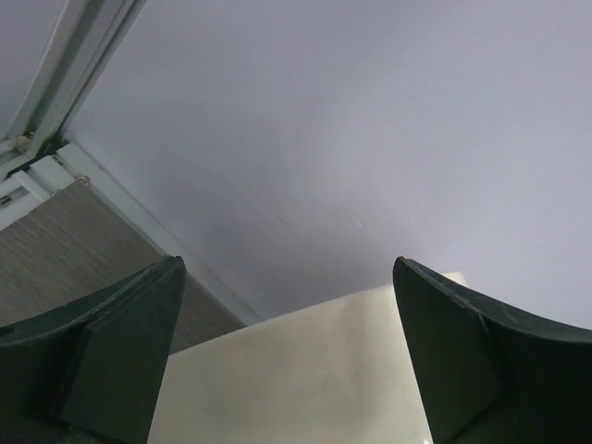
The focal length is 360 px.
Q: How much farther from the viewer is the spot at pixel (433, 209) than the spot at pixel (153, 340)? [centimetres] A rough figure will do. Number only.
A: 17
